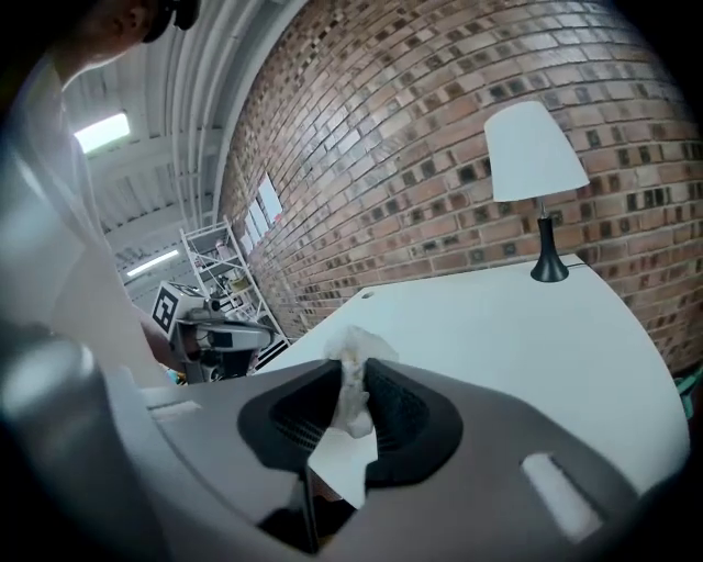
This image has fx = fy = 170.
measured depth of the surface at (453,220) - 0.456 m
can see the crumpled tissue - 1
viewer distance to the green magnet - green magnet not found
